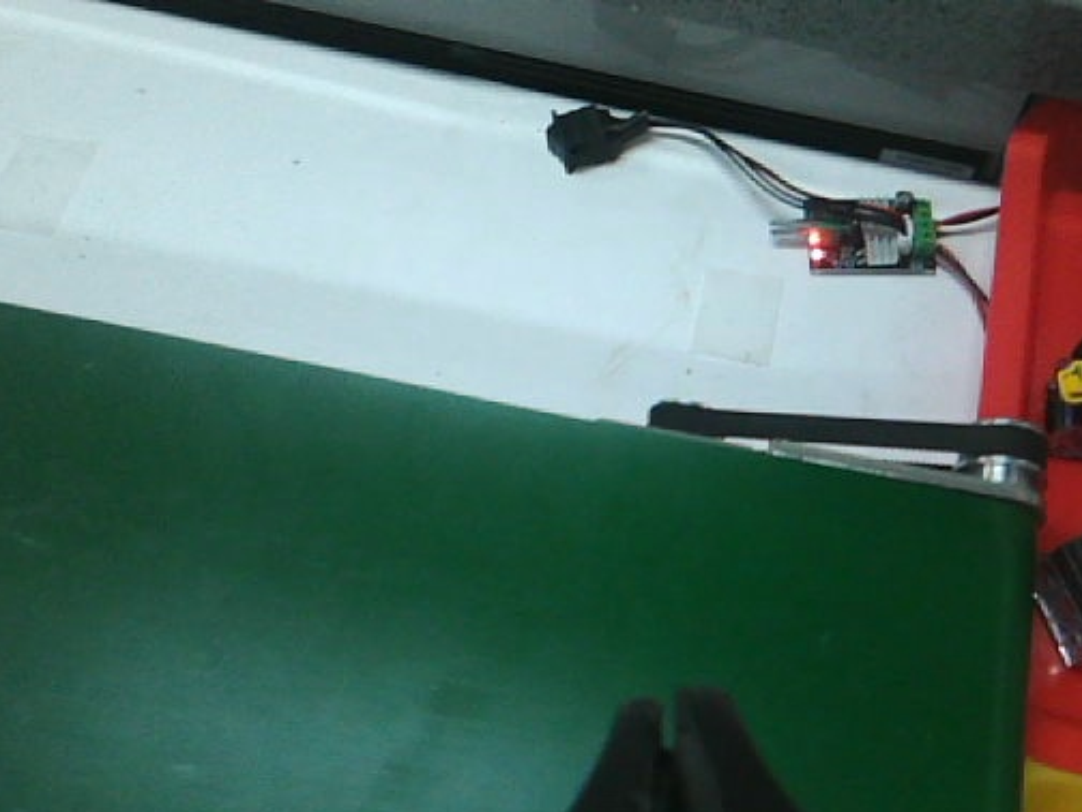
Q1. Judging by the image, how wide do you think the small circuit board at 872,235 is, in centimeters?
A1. I'd say 3 cm.

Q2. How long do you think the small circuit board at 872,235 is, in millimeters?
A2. I'd say 62 mm.

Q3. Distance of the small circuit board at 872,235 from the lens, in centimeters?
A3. The camera is 41 cm from the small circuit board at 872,235.

